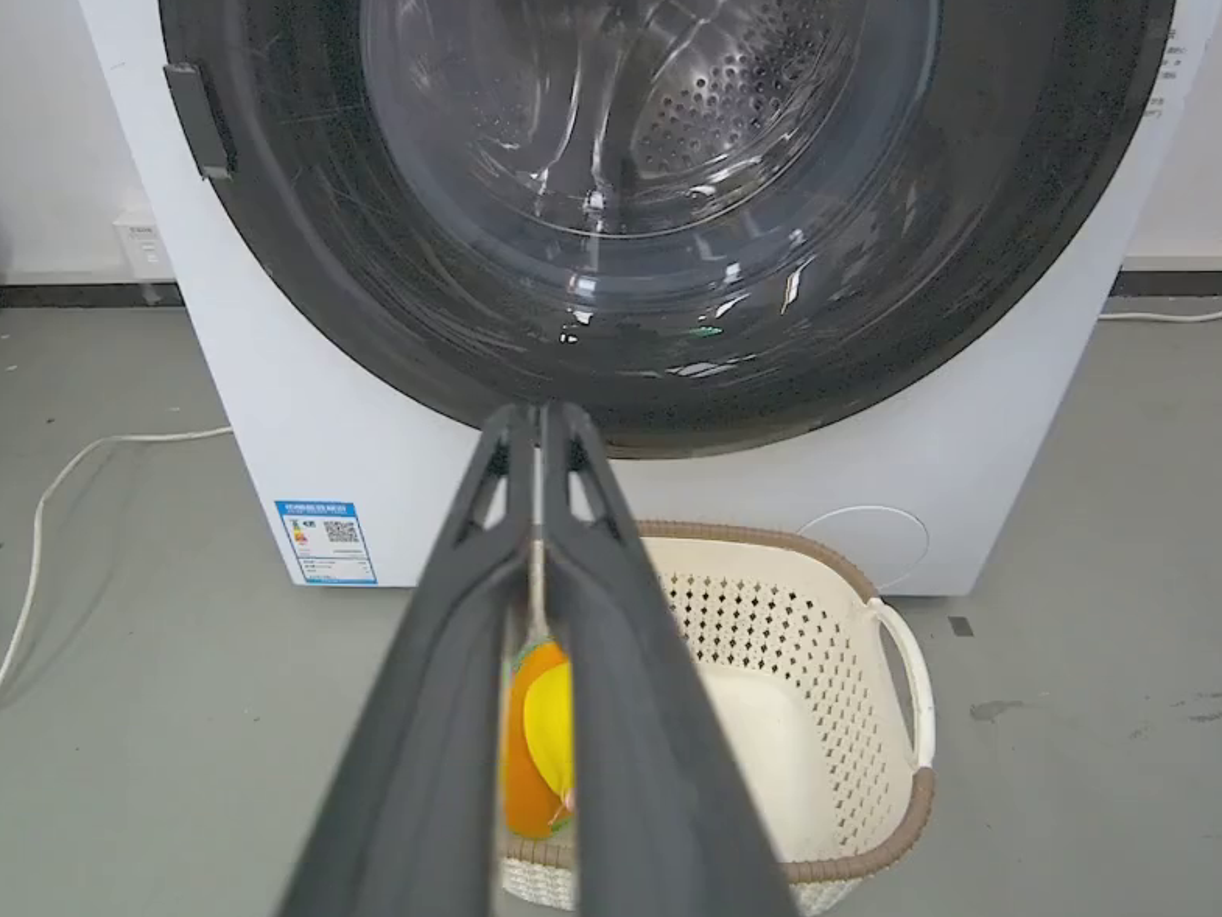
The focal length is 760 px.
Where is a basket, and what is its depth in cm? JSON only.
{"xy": [783, 617], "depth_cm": 58.8}
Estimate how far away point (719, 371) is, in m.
0.47
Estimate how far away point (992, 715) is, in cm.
59.9
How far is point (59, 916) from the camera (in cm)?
52.2
